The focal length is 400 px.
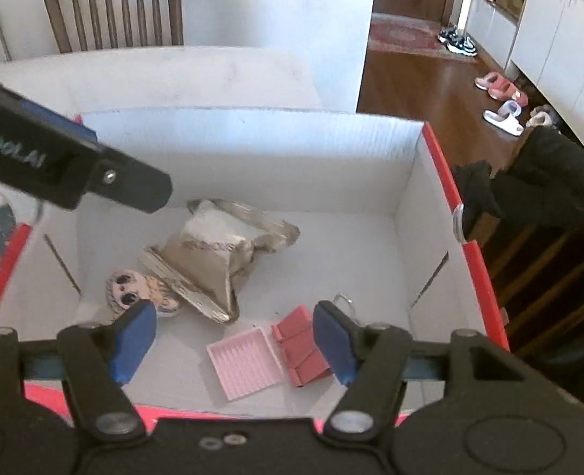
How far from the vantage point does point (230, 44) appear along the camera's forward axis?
119.6 centimetres

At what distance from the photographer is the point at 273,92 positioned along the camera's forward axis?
492 mm

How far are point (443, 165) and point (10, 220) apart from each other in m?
0.398

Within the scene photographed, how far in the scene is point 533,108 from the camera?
1953 mm

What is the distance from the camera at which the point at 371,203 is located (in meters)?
0.357

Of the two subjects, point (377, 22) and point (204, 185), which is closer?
point (204, 185)

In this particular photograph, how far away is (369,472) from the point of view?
1.93 inches

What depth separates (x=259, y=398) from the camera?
0.839 ft

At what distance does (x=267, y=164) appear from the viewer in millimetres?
320

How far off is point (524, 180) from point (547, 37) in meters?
1.846

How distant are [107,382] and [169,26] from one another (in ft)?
4.178

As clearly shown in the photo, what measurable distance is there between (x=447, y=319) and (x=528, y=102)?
91.39 inches

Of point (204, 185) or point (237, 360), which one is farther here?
point (204, 185)

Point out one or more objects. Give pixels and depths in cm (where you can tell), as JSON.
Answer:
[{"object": "binder clip", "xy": [304, 349]}, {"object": "box", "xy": [438, 154], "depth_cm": 26.9}, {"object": "pink comb", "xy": [245, 361], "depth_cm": 27.1}]

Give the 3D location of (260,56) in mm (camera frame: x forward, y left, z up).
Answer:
(555, 43, 272)

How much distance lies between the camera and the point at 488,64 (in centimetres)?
227.6

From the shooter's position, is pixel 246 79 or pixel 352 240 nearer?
pixel 352 240

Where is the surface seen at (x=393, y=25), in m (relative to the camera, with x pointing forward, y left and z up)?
(2.509, -0.773, 1.490)
